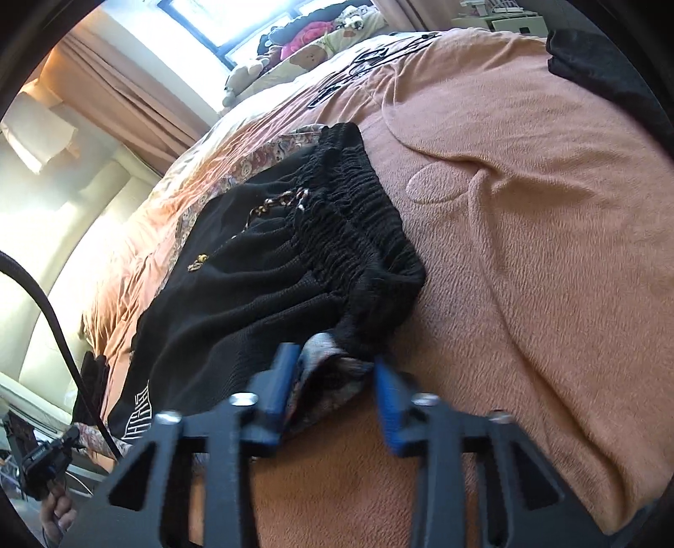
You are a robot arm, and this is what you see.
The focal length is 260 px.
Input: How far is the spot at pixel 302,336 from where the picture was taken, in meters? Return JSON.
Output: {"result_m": 0.151}
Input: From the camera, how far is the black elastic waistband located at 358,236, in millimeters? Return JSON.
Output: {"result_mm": 150}
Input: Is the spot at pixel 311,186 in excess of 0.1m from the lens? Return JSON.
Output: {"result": true}
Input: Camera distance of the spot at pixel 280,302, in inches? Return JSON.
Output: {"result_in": 6.7}
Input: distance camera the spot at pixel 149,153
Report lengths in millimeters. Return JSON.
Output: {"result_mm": 1364}
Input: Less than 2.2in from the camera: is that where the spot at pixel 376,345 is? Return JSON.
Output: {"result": false}
